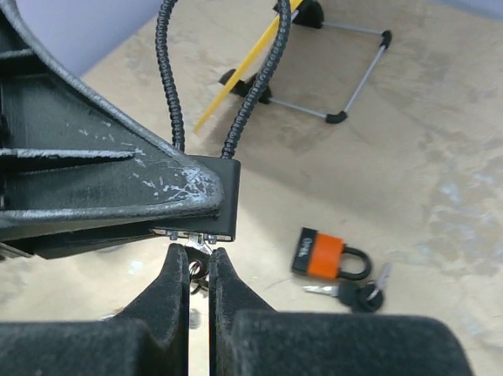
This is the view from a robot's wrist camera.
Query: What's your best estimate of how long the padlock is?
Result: 0.072 metres
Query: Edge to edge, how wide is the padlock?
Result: 0.042 metres
